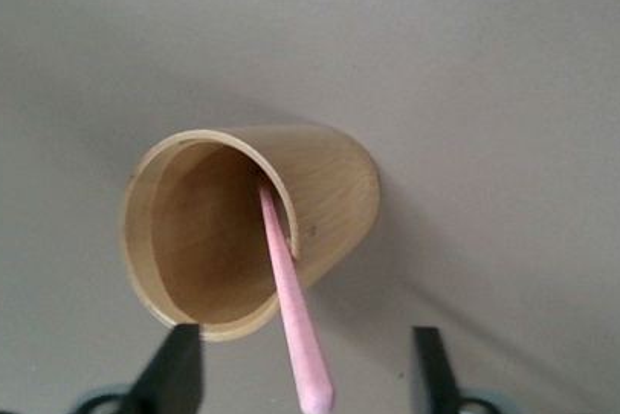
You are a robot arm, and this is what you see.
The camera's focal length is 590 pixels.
Q: For the tan cup, what's the left/right correction for the gripper? [cm]
A: left 6.1
Q: How much more must the gripper move forward for its fingers to be level with the tan cup? [cm]
A: 11.6
